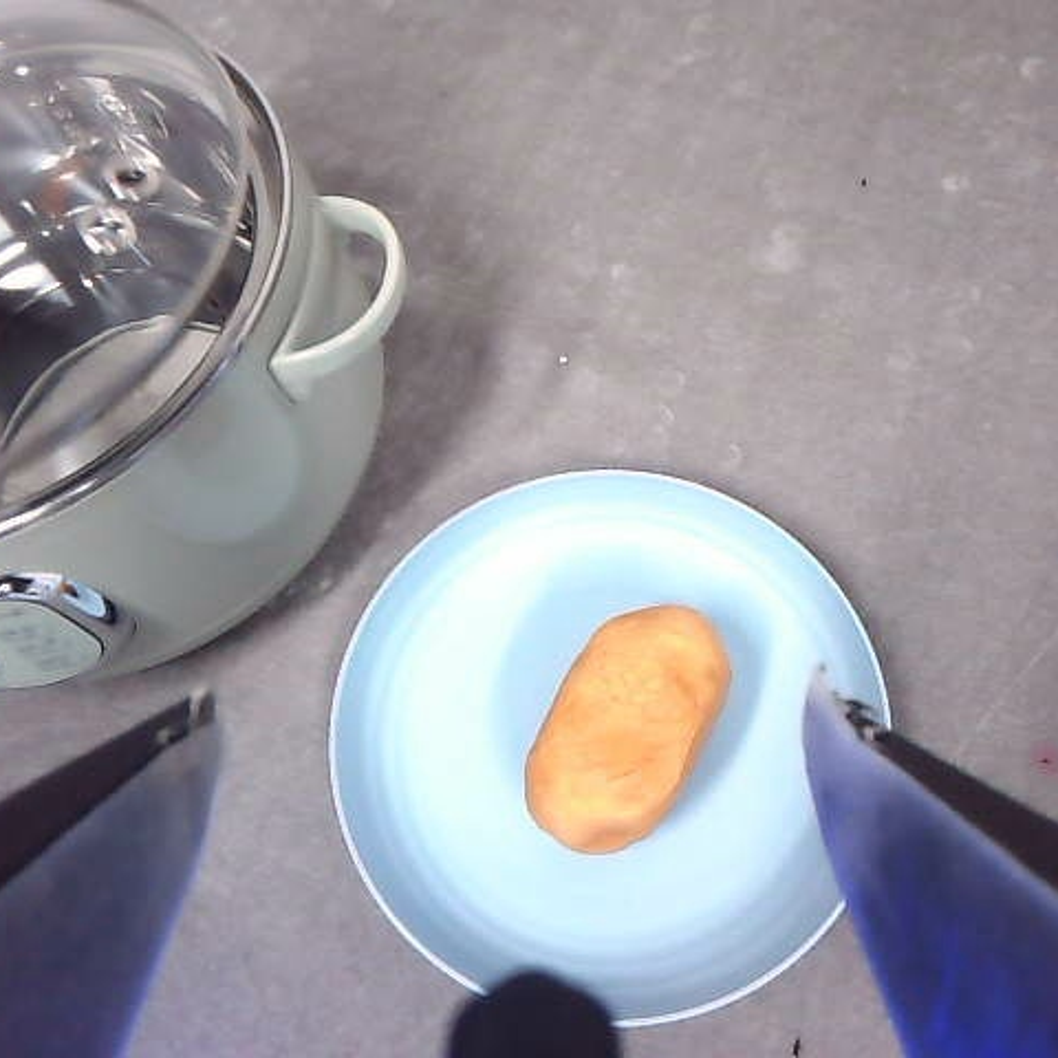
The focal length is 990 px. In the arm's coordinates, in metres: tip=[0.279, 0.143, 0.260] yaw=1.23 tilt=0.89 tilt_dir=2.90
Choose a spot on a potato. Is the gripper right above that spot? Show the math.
Potato: at (635, 710)
Where the gripper would land: (588, 941)
Gap right in the picture ≈ 0.019 m
Gap up in the picture ≈ 0.063 m
Picture right, in the arm's axes = (cos(yaw), sin(yaw)) = (cos(1.23), sin(1.23)) = (0.334, 0.942)
Picture up, in the arm's axes = (-sin(yaw), cos(yaw)) = (-0.942, 0.334)
Move = gap right · picture right + gap up · picture up = 0.019 · (0.334, 0.942) + 0.063 · (-0.942, 0.334) = (-0.053, 0.039) m
Goal = tip + move = (0.279, 0.143) + (-0.053, 0.039) = (0.226, 0.182) m
Length of the move = √((-0.053)² + 0.039²) = 0.066 m
Lined up (within 0.02 m)? 0.066 ≥ 0.02, so no
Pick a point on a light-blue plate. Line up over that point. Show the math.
Light-blue plate: at (673, 924)
Where the gripper would land: (588, 941)
Gap right in the picture ≈ 0.029 m
Gap up in the picture ≈ 0.006 m
Picture right, in the arm's axes = (cos(yaw), sin(yaw)) = (cos(1.23), sin(1.23)) = (0.334, 0.942)
Picture up, in the arm's axes = (-sin(yaw), cos(yaw)) = (-0.942, 0.334)
Move = gap right · picture right + gap up · picture up = 0.029 · (0.334, 0.942) + 0.006 · (-0.942, 0.334) = (0.004, 0.029) m
Goal = tip + move = (0.279, 0.143) + (0.004, 0.029) = (0.283, 0.172) m
Length of the move = √(0.004² + 0.029²) = 0.029 m
Lined up already (within 0.02 m)? 0.029 ≥ 0.02, so no
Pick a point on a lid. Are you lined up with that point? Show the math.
Lid: at (3, 314)
Where the gripper would land: (588, 941)
Gap right in the picture ≈ -0.252 m
Gap up in the picture ≈ 0.252 m
Picture right, in the arm's axes = (cos(yaw), sin(yaw)) = (cos(1.23), sin(1.23)) = (0.334, 0.942)
Picture up, in the arm's axes = (-sin(yaw), cos(yaw)) = (-0.942, 0.334)
Move = gap right · picture right + gap up · picture up = -0.252 · (0.334, 0.942) + 0.252 · (-0.942, 0.334) = (-0.322, -0.153) m
Goal = tip + move = (0.279, 0.143) + (-0.322, -0.153) = (-0.043, -0.010) m
Length of the move = √((-0.322)² + (-0.153)²) = 0.357 m
Lined up (within 0.02 m)? 0.357 ≥ 0.02, so no
